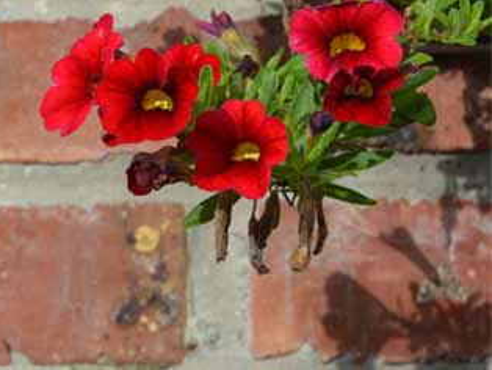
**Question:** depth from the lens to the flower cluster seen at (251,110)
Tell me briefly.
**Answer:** Roughly 64.1 centimetres from the viewpoint.

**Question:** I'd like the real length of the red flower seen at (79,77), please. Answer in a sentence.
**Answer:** My estimate is 5.5 centimetres.

